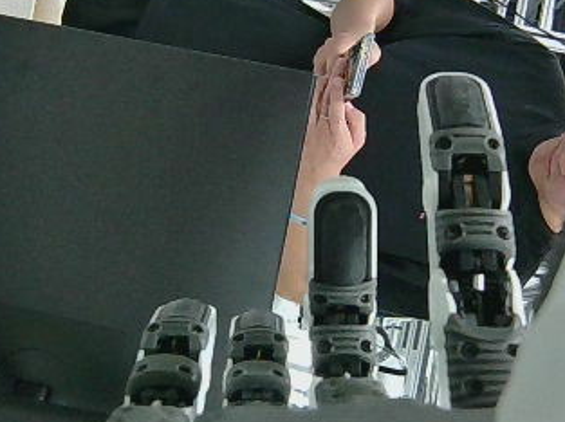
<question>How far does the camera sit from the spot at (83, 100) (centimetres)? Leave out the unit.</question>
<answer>60.6</answer>
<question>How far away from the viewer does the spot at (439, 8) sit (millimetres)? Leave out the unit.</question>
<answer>1352</answer>
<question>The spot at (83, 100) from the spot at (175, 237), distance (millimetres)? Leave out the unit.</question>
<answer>120</answer>
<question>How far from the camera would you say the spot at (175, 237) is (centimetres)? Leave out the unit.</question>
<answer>60.4</answer>
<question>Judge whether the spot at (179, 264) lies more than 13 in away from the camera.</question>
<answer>yes</answer>
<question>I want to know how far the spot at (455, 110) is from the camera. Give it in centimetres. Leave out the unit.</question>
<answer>21.0</answer>
